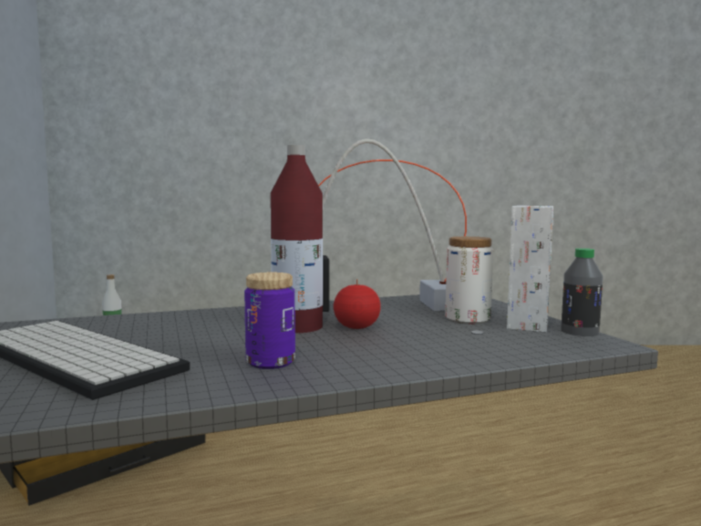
In camera coordinates, point <375, 386> has a depth of 64.9 centimeters.
Given the box at <530, 267> and the keyboard at <83, 358>, the farther one from the lens is the box.
In this photo, of the bottle at <582, 295> and point <387, 308>, the one closer to the camera is the bottle at <582, 295>.
The camera depth at point <267, 314> is 69.4 centimeters.
When point <392, 302> and point <7, 512> are compared by distance to the camera, the closer is point <392, 302>.
The depth of point <582, 324> exceeds that of point <95, 372> by 22.9 centimeters.
